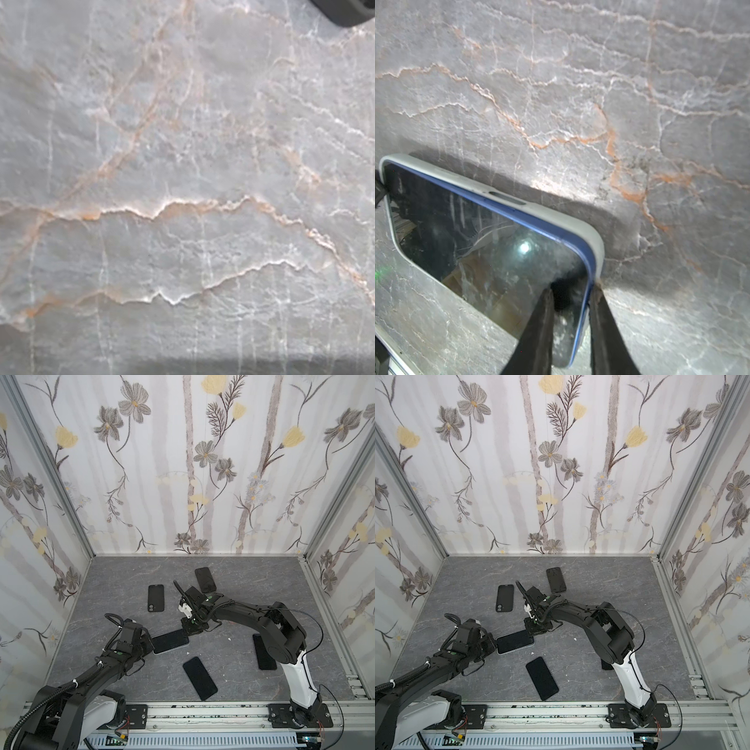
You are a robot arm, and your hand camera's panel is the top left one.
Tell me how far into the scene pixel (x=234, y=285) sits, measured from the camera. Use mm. about 127mm
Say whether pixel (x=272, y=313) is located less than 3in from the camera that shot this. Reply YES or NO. NO
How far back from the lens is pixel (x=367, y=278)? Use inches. about 6.5in
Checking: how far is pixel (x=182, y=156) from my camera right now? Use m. about 0.121m
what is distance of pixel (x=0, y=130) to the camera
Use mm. about 93mm
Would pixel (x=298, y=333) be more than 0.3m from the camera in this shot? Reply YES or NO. NO
